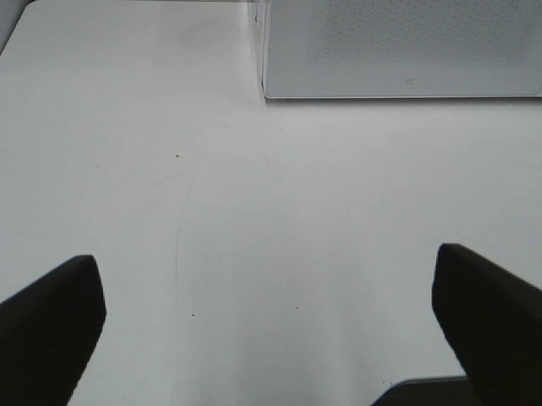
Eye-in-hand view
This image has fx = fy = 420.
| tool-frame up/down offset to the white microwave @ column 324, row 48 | 0.05 m up |
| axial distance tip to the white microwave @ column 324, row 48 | 0.39 m |
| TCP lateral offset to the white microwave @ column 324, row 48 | 0.07 m right |
